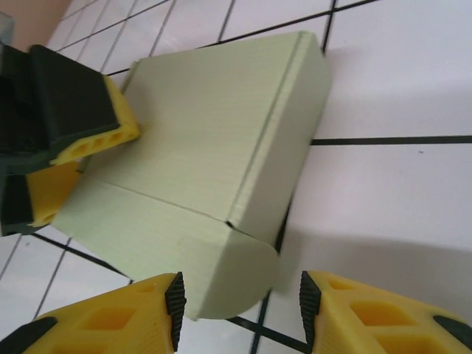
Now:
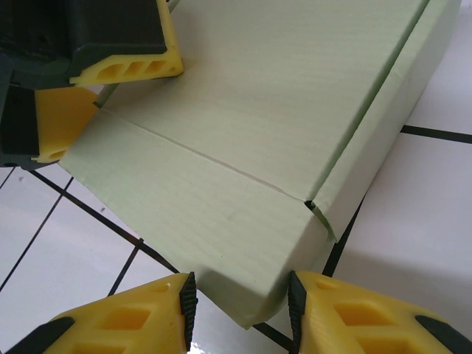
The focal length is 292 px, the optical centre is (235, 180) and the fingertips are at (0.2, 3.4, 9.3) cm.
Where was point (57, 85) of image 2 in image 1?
[41, 167]
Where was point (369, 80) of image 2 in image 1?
[264, 112]
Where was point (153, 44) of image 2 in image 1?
[108, 125]
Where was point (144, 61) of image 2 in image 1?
[104, 136]
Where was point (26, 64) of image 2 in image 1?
[17, 160]
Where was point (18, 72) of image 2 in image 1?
[12, 166]
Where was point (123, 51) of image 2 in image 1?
[86, 135]
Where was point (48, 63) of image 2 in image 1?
[33, 156]
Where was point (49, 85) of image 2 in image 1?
[36, 169]
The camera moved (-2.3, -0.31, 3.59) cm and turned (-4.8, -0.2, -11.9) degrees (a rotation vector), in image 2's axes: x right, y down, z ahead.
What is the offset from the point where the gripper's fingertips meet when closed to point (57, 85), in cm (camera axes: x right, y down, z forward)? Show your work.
Match in image 1: (41, 167)
Lens distortion: small
Without the rotation = (41, 167) rotated by (4.8, 0.2, 11.9) degrees = (49, 102)
Parallax in y = 102 - 85 = 17 px
Pixels from centre = 102 - 180 = -78 px
Depth = (focal length * move down - pixels from centre * move ahead) / parallax = (292 * (-0.31) - (-78) * 3.59) / 17 = (-90.52 - (-280.02)) / 17 = 189.5 / 17 = 11.1 cm
Right of the camera = (x - centre x) * depth / focal length = (57 - 235) * 11.1 / 292 = -6.8 cm
Down from the camera = (y - centre y) * depth / focal length = (85 - 180) * 11.1 / 292 = -3.6 cm
From the fingertips = (right, down, depth) - fingertips = (-6.8, -3.6, 11.1) - (0.2, 3.4, 9.3) = (-7.0, -7.0, 1.8) cm
Between the fingers? no
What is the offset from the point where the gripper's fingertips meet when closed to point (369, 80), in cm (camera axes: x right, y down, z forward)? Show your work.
Match in image 1: (264, 112)
Lens distortion: small
Without the rotation = (264, 112) rotated by (4.8, 0.2, 11.9) degrees = (282, 94)
Parallax in x = 282 - 369 = -87 px
Pixels from centre = 282 - 235 = 47 px
Depth = (focal length * move right - pixels from centre * move ahead) / parallax = (292 * (-2.3) - 47 * 3.59) / (-87) = (-671.6 - 168.73) / (-87) = -840.33 / (-87) = 9.7 cm
Right of the camera = (x - centre x) * depth / focal length = (369 - 235) * 9.7 / 292 = 4.5 cm
Down from the camera = (y - centre y) * depth / focal length = (80 - 180) * 9.7 / 292 = -3.3 cm
From the fingertips = (right, down, depth) - fingertips = (4.5, -3.3, 9.7) - (0.2, 3.4, 9.3) = (4.3, -6.7, 0.4) cm
Between the fingers? no
